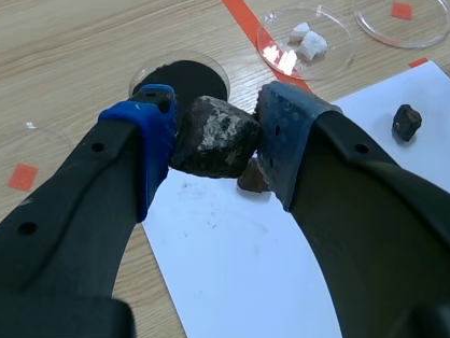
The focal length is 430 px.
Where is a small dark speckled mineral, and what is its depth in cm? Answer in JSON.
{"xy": [407, 122], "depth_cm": 32.6}
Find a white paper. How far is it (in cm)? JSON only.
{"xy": [239, 268], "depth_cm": 28.8}
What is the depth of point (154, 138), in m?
0.118
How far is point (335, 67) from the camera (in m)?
0.381
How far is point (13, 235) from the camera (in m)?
0.075
